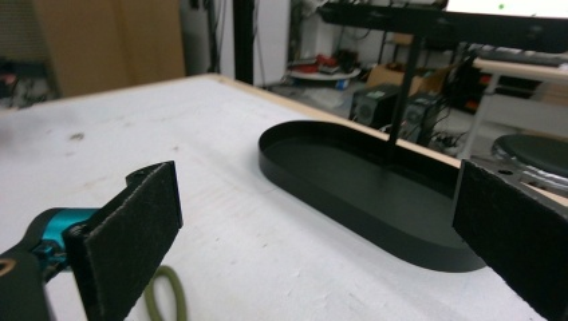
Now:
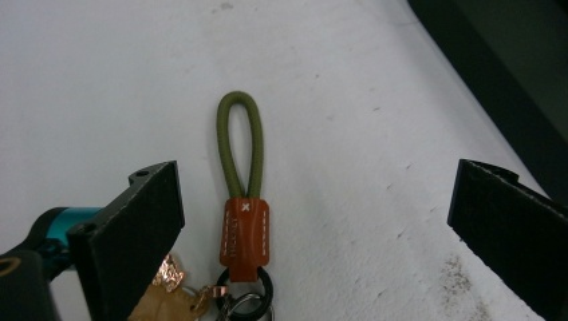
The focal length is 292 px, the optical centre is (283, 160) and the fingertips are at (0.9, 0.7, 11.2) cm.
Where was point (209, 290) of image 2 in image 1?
out of view
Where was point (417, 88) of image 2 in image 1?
[289, 224]
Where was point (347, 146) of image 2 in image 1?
[250, 276]
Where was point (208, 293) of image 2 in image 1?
out of view
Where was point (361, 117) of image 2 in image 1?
[255, 254]
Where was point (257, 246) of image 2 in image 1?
out of view
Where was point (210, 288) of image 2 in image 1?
out of view
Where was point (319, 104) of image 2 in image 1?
[223, 256]
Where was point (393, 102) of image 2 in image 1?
[275, 237]
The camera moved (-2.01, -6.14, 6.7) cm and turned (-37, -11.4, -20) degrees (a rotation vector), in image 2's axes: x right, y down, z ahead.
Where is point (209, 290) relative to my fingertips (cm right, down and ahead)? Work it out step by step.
Same point in image 1: out of view, so can't triangulate
Depth by eye ≈ 13.5 cm
Right of the camera = (x − centre x) × depth ÷ focal length = (209 − 283) × 13.5 ÷ 292 = -3.4 cm
Down from the camera = (y − centre y) × depth ÷ focal length = (290 − 160) × 13.5 ÷ 292 = 6.0 cm
From the fingertips = (right, down, depth) − fingertips = (-3.4, 6.0, 13.5) − (0.9, 0.7, 11.2) = (-4.3, 5.3, 2.3) cm
Between the fingers? no
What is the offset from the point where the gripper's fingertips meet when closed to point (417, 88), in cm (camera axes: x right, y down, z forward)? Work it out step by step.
Same point in image 1: (289, 224)
Lens distortion: small
With the camera's turn undone = (289, 224) rotated by (37, 11.4, 20) degrees = (363, 38)
Disparity in x = 363 − 417 = -54 px
Pixels from centre = 363 − 283 = 80 px
Depth = (focal length × move right − pixels from centre × move ahead) ÷ disparity = (292 × (-2.01) − 80 × 6.7) ÷ (-54) = (-586.92 − 536) ÷ (-54) = -1122.92 ÷ (-54) = 20.8 cm
Right of the camera = (x − centre x) × depth ÷ focal length = (417 − 283) × 20.8 ÷ 292 = 9.5 cm
Down from the camera = (y − centre y) × depth ÷ focal length = (88 − 160) × 20.8 ÷ 292 = -5.1 cm
From the fingertips = (right, down, depth) − fingertips = (9.5, -5.1, 20.8) − (0.9, 0.7, 11.2) = (8.6, -5.8, 9.6) cm
Between the fingers? no
